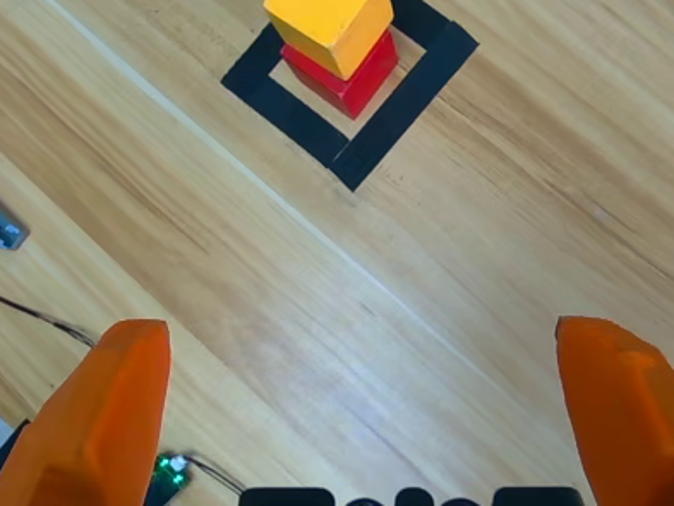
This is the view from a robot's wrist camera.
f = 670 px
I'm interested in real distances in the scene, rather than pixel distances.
[request] How far does the point at x=287, y=6 sit from the point at x=426, y=216?
[reply] 12.7 cm
[request] Depth ordering question: the point at x=381, y=239 in front of the point at x=287, y=6 relative to the camera? Answer yes or no.
[reply] no
[request] Please tell me the depth of the point at x=496, y=2 as seen from the camera.
[reply] 36.4 cm
[request] I want to know how far the point at x=93, y=182 is from the point at x=510, y=59.
[reply] 24.6 cm
[request] What distance is the point at x=510, y=59 from the camera at?
[reply] 35.9 cm
